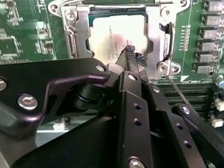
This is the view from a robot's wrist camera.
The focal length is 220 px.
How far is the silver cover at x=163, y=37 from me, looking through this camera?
6.0 in

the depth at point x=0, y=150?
2.5 in

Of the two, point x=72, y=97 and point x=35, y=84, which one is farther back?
point x=72, y=97

